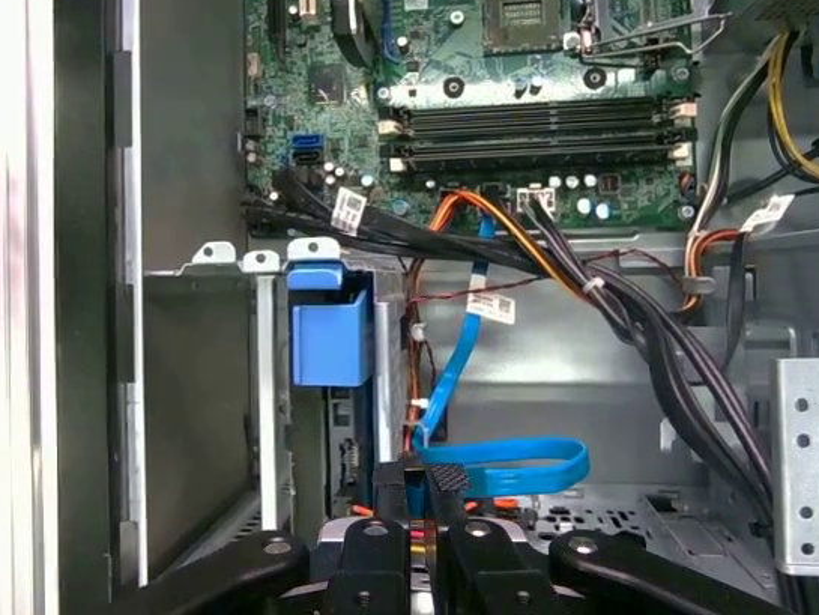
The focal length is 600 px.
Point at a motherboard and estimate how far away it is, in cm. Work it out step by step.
Position in the image: (496, 44)
Endpoints: (247, 61), (693, 61)
Span in pixels = 693 - 247 = 446 px
Physical span: about 24.6 cm
Distance from the camera = focal length * physical span / span in pixels = 600 * 24.6 / 446 = 33.1 cm
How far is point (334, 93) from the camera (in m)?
0.340
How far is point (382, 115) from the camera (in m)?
0.319
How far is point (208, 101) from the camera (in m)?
0.288
